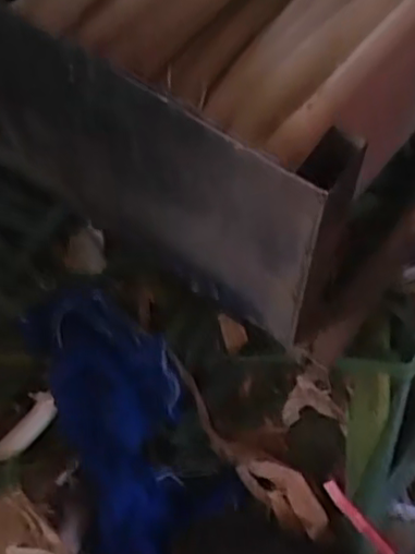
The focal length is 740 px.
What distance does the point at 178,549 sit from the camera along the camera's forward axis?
611 millimetres

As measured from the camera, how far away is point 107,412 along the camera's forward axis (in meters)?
0.63

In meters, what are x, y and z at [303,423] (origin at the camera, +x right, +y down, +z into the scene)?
(0.086, 0.131, 0.668)

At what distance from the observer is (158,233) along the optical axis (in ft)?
1.61

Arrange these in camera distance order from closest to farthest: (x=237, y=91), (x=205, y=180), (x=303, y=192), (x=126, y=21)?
(x=303, y=192) → (x=205, y=180) → (x=237, y=91) → (x=126, y=21)

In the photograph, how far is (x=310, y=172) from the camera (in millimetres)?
346

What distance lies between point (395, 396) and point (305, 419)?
3.24 inches

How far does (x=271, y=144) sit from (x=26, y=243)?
0.32m

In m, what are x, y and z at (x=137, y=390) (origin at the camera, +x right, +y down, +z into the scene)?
(-0.061, 0.099, 0.642)

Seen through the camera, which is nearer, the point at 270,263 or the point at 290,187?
the point at 290,187

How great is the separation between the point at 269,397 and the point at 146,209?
0.27 meters

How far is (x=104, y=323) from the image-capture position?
65.8 centimetres

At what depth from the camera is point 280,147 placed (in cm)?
41.0

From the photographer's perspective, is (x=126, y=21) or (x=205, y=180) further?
(x=126, y=21)

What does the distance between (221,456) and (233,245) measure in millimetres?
276

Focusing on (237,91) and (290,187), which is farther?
(237,91)

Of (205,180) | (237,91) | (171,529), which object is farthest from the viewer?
(171,529)

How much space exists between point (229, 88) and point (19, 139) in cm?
17.1

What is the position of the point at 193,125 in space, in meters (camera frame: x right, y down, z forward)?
(-0.007, -0.076, 0.366)

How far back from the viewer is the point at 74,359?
63.2cm

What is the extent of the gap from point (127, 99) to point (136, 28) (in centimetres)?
14.5

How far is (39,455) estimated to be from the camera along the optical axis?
0.61m

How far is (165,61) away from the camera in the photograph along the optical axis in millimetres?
552
